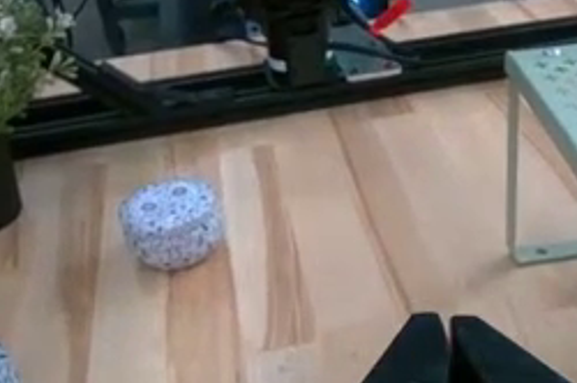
Which way should the wrist camera pan, left or right, to bring the lilac patterned round cup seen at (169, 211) to the middle of the image?
Answer: Left.
To keep a napkin apart from the lilac patterned round cup, which side of the photo, left or right, should it be placed on?
Answer: Right.
